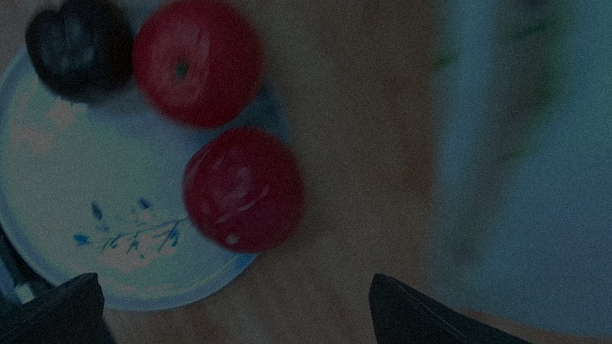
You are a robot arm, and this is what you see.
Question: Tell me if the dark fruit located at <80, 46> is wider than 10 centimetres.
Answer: no

